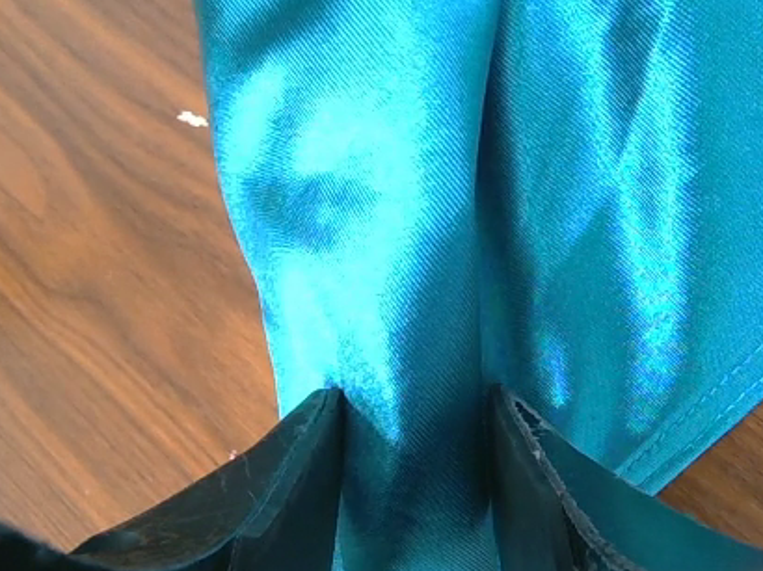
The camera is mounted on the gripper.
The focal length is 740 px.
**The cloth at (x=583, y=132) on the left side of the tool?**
No

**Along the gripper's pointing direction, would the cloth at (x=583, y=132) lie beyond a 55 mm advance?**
No

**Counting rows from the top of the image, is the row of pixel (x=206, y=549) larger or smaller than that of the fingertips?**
Larger

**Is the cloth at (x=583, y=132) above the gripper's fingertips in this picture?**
Yes

